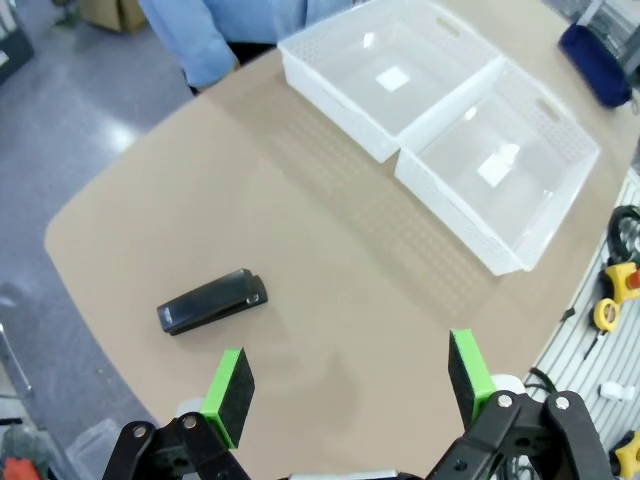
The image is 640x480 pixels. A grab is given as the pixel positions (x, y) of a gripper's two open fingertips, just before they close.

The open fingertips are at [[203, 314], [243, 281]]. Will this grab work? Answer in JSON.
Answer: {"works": false, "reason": "too_narrow"}

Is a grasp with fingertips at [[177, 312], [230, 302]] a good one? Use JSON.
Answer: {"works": false, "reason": "too_narrow"}

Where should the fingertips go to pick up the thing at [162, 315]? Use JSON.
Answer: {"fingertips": [[204, 281], [220, 326]]}

